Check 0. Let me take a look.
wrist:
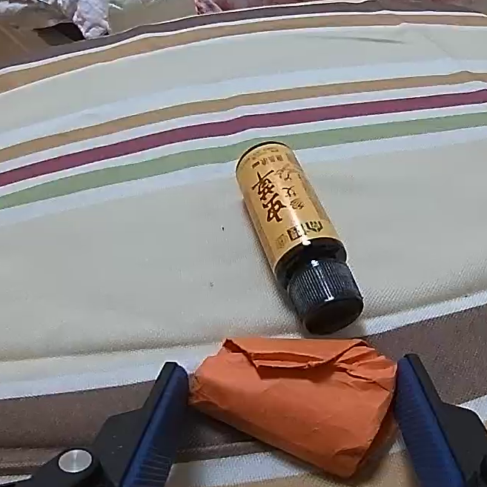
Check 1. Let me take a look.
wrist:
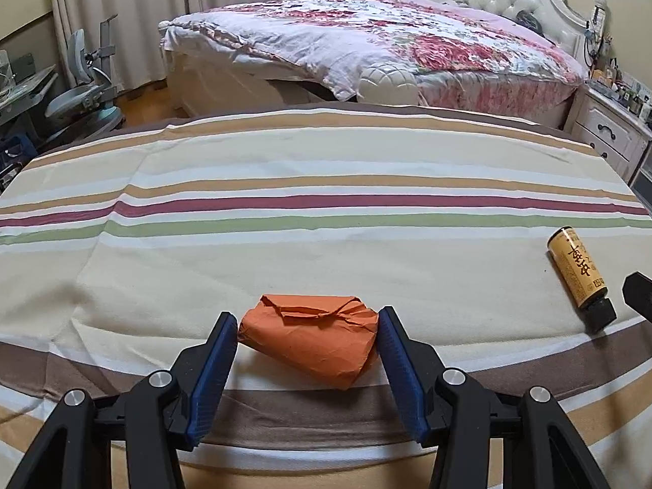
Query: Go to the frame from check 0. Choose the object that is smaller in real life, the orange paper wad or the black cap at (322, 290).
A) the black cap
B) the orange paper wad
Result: A
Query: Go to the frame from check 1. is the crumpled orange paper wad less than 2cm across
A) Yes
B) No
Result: B
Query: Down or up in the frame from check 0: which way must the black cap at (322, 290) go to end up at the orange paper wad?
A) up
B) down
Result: B
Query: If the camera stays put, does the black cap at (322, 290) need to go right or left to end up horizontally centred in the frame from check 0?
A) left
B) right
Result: A
